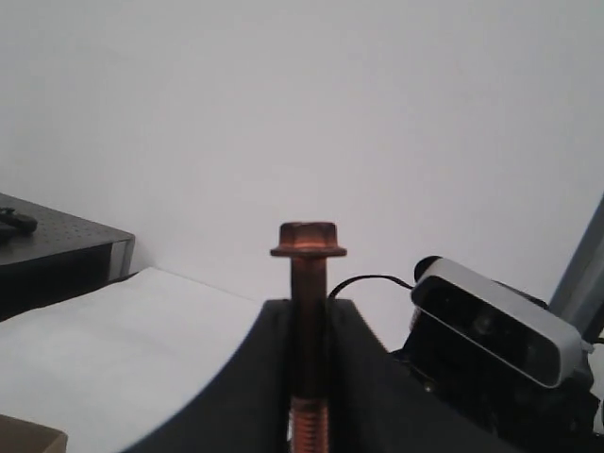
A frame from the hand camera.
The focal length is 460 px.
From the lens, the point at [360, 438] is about 6.3 centimeters away.
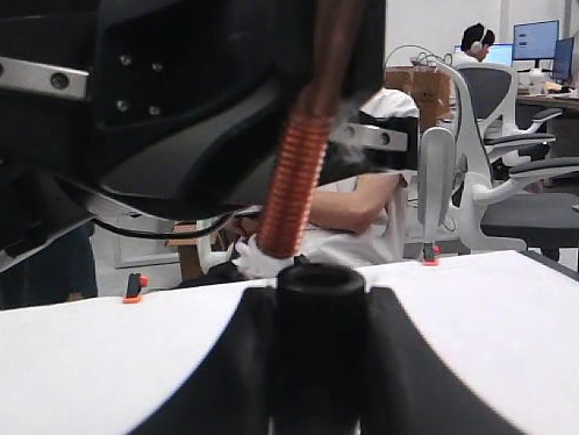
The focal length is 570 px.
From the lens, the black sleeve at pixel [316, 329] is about 10.1 centimeters away.
